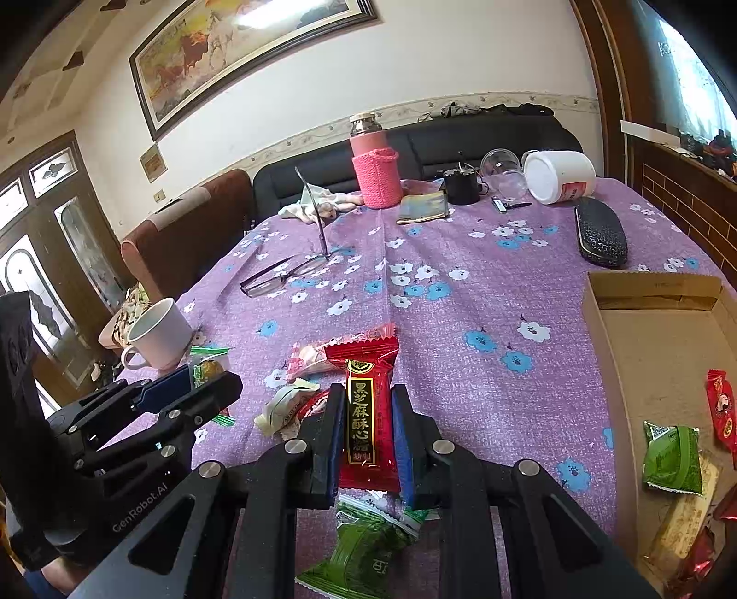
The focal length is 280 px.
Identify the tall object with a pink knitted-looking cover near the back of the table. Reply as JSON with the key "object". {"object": "bottle"}
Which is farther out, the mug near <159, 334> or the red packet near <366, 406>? the mug
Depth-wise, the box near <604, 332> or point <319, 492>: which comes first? point <319, 492>
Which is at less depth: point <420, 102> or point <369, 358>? point <369, 358>
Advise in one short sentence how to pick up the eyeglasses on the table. Grip them gently by the frame and avoid touching or squeezing the lenses.
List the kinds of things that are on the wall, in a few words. Large framed painting, small picture, light switch, decorative border
